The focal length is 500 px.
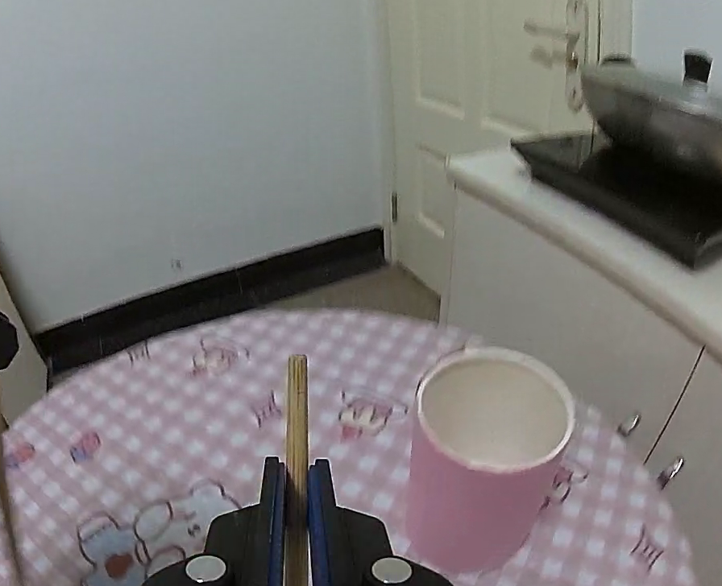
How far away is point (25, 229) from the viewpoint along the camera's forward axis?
132.6cm

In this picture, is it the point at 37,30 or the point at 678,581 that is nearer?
the point at 678,581

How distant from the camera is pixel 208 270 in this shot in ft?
5.682

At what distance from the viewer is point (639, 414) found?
439mm

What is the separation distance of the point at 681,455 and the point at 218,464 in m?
0.423

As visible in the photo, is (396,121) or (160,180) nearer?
(160,180)

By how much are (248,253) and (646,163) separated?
4.817ft

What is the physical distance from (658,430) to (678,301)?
0.133 m

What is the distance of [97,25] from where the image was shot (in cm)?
116.3

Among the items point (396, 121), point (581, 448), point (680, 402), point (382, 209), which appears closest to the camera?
point (581, 448)

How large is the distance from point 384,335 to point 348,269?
1471 millimetres

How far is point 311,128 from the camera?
5.404 feet

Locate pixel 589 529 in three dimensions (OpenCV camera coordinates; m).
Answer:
(0.156, 0.148, 0.278)

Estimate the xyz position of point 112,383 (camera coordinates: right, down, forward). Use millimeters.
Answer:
(-224, 79, 406)

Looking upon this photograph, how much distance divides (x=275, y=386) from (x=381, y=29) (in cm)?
146.8

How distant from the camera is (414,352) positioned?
432 mm

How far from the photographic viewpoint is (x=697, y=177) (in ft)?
1.490

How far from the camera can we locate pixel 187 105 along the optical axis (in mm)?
1418

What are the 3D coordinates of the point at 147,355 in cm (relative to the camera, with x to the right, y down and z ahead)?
(-20.2, 5.7, 43.9)

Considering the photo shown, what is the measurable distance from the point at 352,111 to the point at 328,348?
1416 millimetres

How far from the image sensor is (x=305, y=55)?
1.508 meters

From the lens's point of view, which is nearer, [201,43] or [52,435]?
[52,435]

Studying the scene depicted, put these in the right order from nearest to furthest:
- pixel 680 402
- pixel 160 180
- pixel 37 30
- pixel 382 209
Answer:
pixel 680 402 → pixel 37 30 → pixel 160 180 → pixel 382 209
